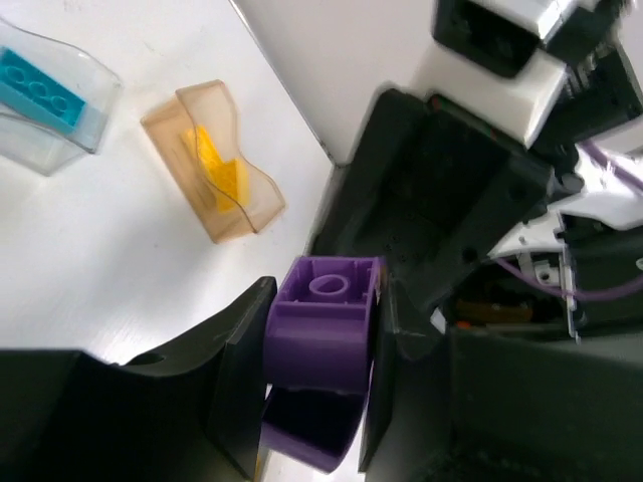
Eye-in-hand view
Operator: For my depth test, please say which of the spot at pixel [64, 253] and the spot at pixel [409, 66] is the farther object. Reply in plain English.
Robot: Depth comparison of the spot at pixel [64, 253] and the spot at pixel [409, 66]: the farther is the spot at pixel [409, 66].
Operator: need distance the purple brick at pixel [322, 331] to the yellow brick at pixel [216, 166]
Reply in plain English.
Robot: The straight-line distance between the purple brick at pixel [322, 331] and the yellow brick at pixel [216, 166] is 15.1 in.
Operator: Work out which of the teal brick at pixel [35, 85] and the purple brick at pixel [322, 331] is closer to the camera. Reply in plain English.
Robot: Between the teal brick at pixel [35, 85] and the purple brick at pixel [322, 331], the one closer to the camera is the purple brick.
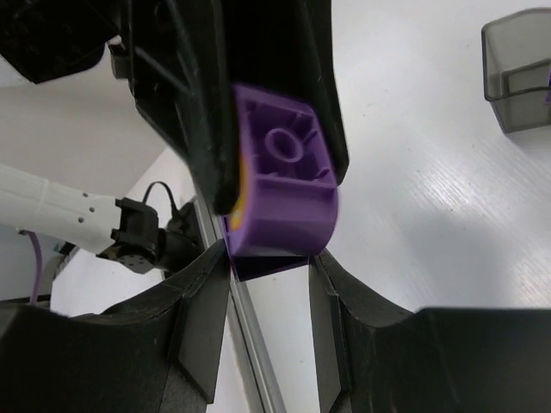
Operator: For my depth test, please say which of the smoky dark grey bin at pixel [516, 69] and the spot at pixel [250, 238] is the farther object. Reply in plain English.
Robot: Depth comparison of the smoky dark grey bin at pixel [516, 69] and the spot at pixel [250, 238]: the farther is the smoky dark grey bin at pixel [516, 69].
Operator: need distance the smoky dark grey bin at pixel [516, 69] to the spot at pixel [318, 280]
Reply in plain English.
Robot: The straight-line distance between the smoky dark grey bin at pixel [516, 69] and the spot at pixel [318, 280] is 13.6 in.
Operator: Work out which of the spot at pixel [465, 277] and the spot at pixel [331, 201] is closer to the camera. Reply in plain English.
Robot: Between the spot at pixel [465, 277] and the spot at pixel [331, 201], the one closer to the camera is the spot at pixel [331, 201].
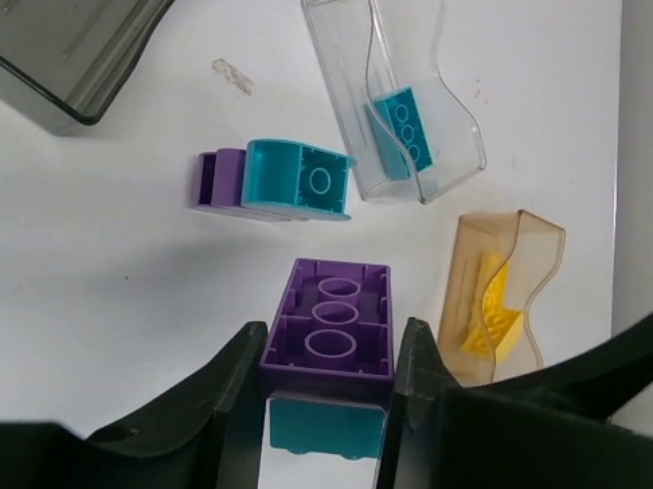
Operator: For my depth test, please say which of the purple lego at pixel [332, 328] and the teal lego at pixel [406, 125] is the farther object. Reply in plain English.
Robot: Depth comparison of the purple lego at pixel [332, 328] and the teal lego at pixel [406, 125]: the farther is the teal lego.
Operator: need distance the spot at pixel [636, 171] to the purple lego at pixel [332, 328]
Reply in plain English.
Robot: The straight-line distance between the spot at pixel [636, 171] and the purple lego at pixel [332, 328] is 29.3 in.
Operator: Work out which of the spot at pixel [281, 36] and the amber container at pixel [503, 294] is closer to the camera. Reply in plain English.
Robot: Between the spot at pixel [281, 36] and the amber container at pixel [503, 294], the one closer to the camera is the spot at pixel [281, 36].
